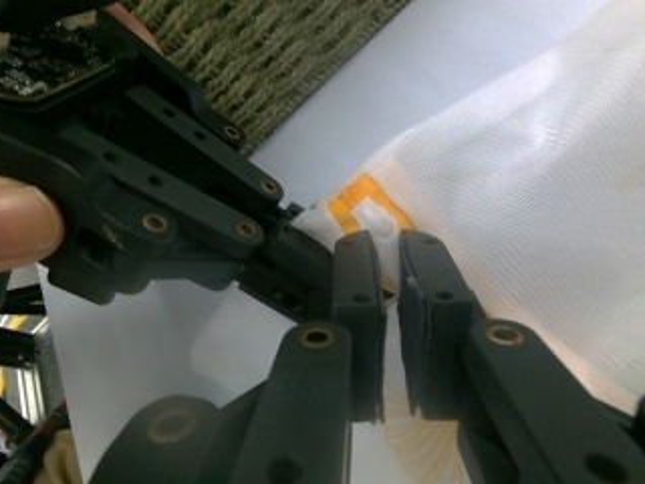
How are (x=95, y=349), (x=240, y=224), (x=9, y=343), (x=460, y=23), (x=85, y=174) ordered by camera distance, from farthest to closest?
(x=9, y=343), (x=95, y=349), (x=460, y=23), (x=240, y=224), (x=85, y=174)

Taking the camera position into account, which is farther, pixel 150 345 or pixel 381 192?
pixel 150 345

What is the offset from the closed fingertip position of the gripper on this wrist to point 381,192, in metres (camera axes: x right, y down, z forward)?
(0.000, -0.019, 0.004)

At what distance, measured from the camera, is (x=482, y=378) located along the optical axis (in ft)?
0.20

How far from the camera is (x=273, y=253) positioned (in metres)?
0.12

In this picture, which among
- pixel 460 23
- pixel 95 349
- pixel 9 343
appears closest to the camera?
pixel 460 23

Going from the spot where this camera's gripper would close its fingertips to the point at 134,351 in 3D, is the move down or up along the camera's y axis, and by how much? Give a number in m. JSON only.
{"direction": "down", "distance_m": 0.050}

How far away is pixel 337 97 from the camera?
228 mm

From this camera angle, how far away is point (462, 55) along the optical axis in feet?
0.65

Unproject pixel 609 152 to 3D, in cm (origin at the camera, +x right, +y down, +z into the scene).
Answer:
(8.3, -2.6, 12.1)

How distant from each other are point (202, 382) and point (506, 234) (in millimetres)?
149

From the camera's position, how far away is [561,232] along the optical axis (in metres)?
0.12

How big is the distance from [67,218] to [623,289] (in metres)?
0.13

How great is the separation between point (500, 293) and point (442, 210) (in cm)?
2.8

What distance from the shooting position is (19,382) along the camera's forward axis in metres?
1.42

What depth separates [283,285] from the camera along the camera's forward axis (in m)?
0.12

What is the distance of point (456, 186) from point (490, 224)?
0.048 feet

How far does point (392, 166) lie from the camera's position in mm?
118

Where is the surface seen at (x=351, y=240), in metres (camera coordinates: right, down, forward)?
(0.007, 0.000, 0.102)

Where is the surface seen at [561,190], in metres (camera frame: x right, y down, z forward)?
(0.067, -0.014, 0.119)

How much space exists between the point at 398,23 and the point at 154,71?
0.486ft

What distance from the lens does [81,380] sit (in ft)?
0.80

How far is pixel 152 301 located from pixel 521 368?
0.704 ft

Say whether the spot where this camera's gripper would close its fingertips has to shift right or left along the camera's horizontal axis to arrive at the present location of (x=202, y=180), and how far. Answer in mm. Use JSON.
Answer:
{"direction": "left", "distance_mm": 50}

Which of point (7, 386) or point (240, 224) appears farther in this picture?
point (7, 386)

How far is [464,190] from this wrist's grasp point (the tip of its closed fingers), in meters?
0.04

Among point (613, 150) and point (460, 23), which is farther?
point (460, 23)
